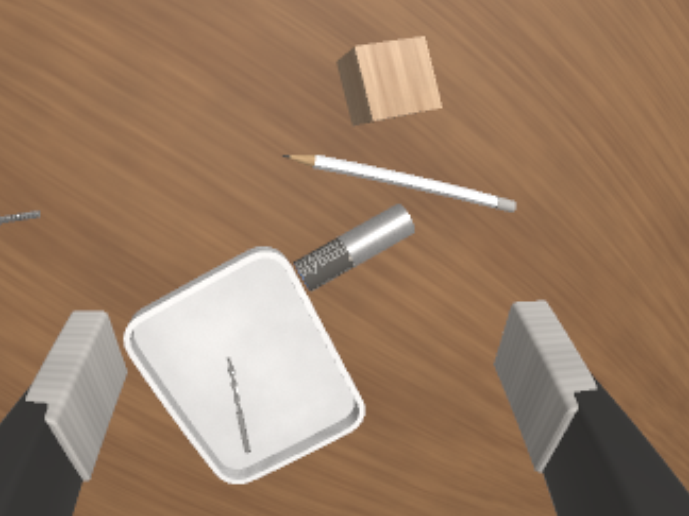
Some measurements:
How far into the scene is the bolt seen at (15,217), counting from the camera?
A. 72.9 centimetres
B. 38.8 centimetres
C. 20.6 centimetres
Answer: C
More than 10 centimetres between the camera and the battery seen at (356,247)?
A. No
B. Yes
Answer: B
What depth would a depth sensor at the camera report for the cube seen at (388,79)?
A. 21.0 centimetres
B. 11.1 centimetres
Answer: A
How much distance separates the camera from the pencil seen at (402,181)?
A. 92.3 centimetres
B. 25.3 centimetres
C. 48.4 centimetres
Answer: B
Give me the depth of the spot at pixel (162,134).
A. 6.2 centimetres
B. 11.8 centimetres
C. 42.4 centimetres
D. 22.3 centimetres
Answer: D
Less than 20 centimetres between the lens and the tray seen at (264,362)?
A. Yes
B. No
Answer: B
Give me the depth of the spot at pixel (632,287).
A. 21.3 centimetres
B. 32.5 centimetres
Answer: B
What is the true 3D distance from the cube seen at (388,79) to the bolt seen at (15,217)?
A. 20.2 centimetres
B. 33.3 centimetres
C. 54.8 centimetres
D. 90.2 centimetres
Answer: A
